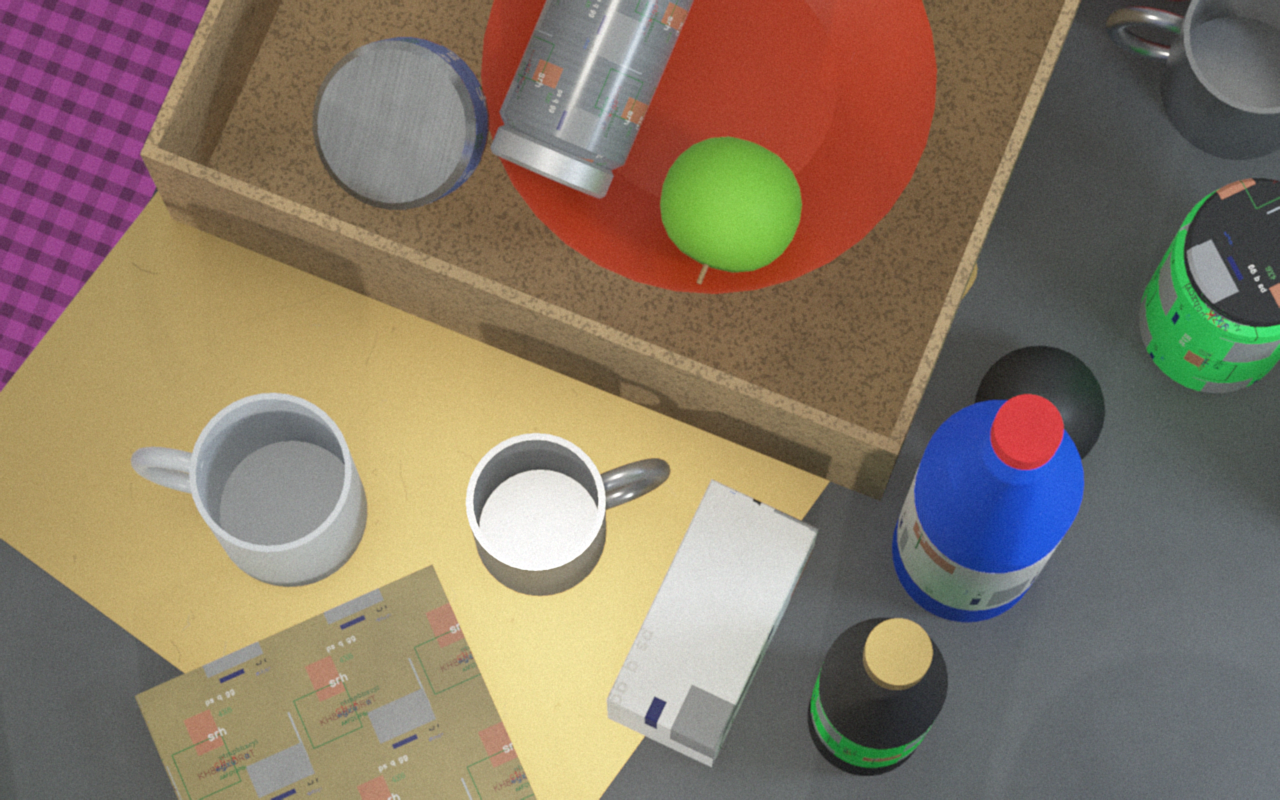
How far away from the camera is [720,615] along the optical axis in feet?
5.648

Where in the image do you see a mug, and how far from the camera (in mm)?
(548, 510), 1806 mm

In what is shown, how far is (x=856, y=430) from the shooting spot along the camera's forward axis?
5.565 feet

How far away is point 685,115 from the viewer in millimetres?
1791

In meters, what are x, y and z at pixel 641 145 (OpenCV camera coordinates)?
(0.001, -0.130, 1.787)

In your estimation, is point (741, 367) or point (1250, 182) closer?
point (1250, 182)

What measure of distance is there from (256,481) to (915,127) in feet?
1.259

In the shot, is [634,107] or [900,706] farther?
[634,107]

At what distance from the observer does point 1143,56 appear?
72.50 inches

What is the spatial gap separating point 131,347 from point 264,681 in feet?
0.642

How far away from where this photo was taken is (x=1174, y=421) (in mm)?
1821

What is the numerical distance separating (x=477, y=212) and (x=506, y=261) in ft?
0.101

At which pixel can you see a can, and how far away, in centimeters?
[400,122], 174.7 centimeters

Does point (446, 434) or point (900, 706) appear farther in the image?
point (446, 434)

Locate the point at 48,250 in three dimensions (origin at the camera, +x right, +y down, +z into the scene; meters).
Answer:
(-0.471, -0.119, 2.795)

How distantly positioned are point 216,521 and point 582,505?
0.615 ft

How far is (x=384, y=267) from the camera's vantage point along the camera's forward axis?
1750mm

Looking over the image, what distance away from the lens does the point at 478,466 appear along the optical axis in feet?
5.682

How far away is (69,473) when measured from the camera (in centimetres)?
181.4
